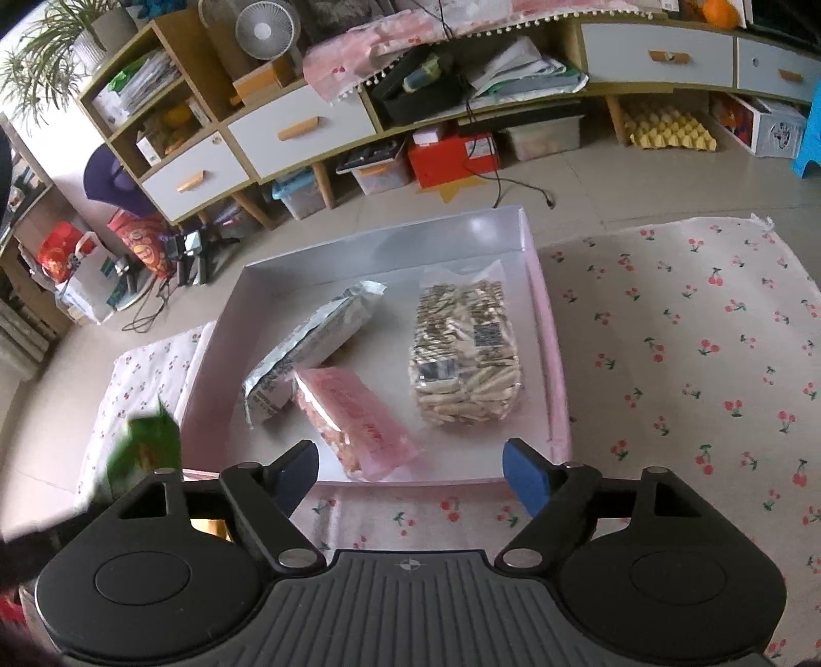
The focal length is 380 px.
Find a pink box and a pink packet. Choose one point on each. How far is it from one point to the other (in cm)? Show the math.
Pink box: pixel (543, 307), depth: about 21.7 cm
Pink packet: pixel (354, 416), depth: about 21.1 cm
Difference in the image plane: about 12.7 cm
Depth difference = 21.7 - 21.1 = 0.6 cm
Distance = sqrt(difference in the image plane^2 + depth difference^2) = sqrt(12.7^2 + 0.6^2) = 12.7 cm
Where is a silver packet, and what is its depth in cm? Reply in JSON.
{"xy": [313, 344], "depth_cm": 26.4}
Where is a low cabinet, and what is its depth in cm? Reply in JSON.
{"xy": [307, 128], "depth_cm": 82.0}
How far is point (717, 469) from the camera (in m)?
0.158
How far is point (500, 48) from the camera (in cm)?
72.4
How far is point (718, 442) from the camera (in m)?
0.165
